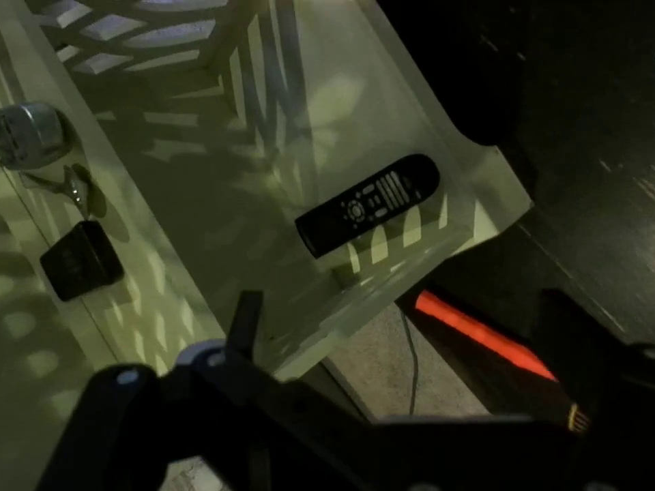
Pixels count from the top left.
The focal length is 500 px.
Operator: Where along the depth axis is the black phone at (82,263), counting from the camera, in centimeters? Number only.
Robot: 39.6
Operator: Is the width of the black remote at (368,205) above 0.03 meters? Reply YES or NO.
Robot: YES
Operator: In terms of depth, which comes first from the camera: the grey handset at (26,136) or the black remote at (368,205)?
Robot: grey handset
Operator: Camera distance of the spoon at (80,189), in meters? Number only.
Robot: 0.366
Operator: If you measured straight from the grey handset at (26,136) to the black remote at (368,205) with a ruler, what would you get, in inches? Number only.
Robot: 14.0
